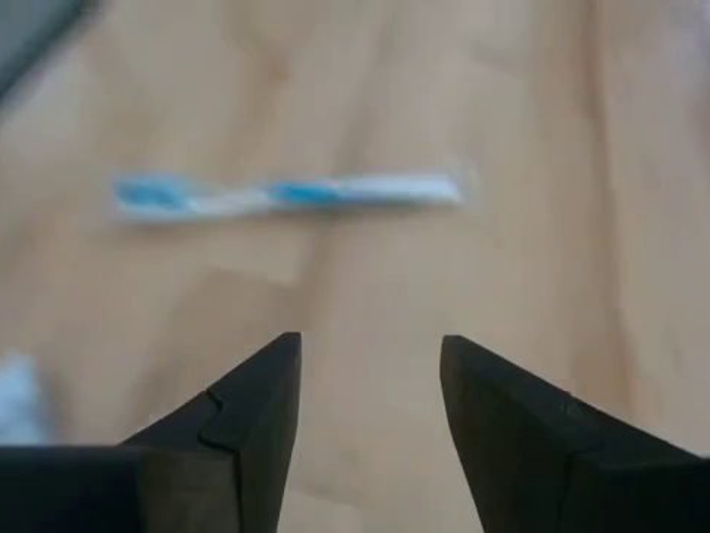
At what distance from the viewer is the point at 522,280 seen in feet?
0.70

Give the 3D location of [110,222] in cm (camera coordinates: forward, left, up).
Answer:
(22.1, 11.5, 2.1)

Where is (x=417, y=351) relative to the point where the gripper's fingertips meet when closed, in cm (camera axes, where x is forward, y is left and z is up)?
(8.5, -1.9, -1.5)

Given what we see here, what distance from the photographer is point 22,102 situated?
0.26m

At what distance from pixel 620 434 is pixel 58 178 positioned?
0.26m

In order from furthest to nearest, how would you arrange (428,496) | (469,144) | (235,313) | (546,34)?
(546,34) → (469,144) → (235,313) → (428,496)

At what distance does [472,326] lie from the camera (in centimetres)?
20.1

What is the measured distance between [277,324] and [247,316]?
0.52 inches

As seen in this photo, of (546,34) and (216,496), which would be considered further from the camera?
(546,34)

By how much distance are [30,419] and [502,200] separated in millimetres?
217

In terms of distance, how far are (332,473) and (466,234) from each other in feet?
0.40

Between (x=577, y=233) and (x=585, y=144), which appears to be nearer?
(x=577, y=233)

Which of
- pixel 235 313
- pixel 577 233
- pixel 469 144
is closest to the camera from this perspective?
pixel 235 313

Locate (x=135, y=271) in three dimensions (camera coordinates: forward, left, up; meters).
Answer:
(0.208, 0.097, -0.002)

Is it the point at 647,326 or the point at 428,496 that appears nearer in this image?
the point at 428,496

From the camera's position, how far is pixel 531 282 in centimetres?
21.4

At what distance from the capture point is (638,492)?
49 millimetres

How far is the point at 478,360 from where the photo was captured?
90 millimetres

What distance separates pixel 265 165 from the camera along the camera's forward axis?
0.802 feet

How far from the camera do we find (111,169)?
0.785 feet

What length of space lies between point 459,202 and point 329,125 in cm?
8.3

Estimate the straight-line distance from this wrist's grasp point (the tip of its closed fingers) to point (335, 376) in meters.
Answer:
0.08

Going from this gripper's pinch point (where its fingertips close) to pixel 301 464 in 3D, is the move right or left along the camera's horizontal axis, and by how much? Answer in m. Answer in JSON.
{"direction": "left", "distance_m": 0.025}

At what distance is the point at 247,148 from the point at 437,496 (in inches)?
7.28

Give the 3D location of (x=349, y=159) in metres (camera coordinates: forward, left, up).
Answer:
(0.249, 0.003, 0.055)

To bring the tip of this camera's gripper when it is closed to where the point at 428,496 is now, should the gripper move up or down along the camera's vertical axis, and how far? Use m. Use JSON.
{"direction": "down", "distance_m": 0.059}

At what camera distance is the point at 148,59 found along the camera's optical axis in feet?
0.94
